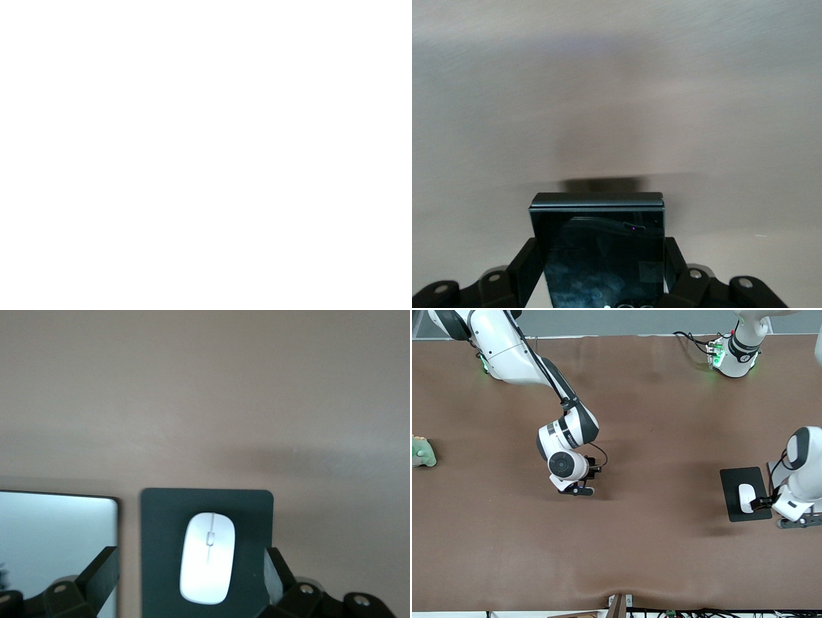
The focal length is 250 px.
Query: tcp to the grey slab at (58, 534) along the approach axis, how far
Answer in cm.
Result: 13
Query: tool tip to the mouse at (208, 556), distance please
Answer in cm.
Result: 13
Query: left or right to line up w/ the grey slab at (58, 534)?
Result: left
